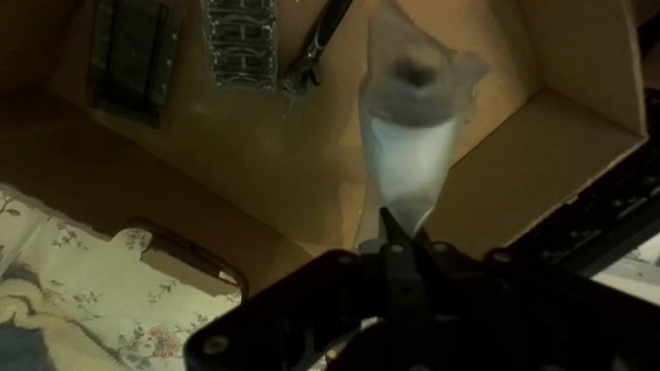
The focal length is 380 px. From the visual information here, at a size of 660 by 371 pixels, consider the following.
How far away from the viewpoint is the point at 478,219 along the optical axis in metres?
0.27

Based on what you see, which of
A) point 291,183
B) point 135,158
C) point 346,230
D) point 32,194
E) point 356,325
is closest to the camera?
point 356,325

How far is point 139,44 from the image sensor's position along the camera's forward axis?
0.24 meters

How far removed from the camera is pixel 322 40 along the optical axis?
25.5 centimetres

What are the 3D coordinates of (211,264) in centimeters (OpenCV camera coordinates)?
(-7.8, 4.9, 24.3)

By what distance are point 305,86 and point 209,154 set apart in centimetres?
9.8

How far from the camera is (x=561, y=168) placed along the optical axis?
0.24 metres

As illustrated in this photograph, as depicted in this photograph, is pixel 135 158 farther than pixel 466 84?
Yes

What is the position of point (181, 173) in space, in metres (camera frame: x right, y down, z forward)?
(-0.121, -0.011, 0.304)

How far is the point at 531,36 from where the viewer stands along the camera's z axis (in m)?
0.26

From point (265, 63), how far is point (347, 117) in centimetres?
7.3

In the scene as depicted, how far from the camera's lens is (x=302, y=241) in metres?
0.35

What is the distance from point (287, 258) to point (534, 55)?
24.6 cm

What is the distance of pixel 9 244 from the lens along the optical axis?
12.97 inches

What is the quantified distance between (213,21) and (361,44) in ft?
0.33

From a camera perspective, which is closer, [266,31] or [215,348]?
[215,348]

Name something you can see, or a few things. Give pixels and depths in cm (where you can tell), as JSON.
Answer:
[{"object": "cardboard box", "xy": [546, 159], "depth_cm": 25.0}, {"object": "black bar", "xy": [619, 222], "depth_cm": 21.0}, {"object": "clear tray", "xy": [240, 47]}, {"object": "clear pack", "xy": [134, 59]}]

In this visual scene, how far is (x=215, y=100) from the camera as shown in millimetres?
280
